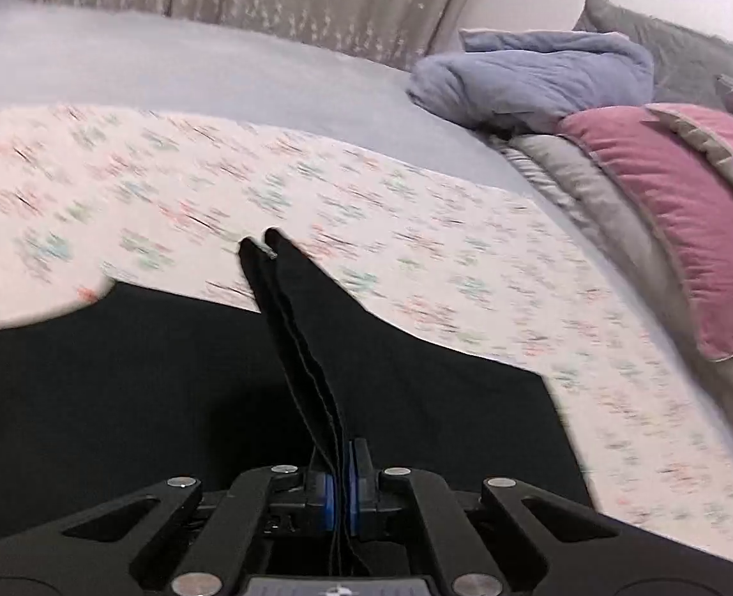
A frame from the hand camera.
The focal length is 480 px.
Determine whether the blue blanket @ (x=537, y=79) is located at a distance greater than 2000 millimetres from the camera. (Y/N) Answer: N
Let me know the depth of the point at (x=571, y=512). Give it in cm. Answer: 7.9 centimetres
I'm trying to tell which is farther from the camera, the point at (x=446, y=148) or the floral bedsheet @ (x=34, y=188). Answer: the point at (x=446, y=148)
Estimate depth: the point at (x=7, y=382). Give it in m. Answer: 0.170 metres
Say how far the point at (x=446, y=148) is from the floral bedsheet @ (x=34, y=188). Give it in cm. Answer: 64.6 centimetres
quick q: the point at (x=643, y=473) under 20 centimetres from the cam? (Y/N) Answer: N
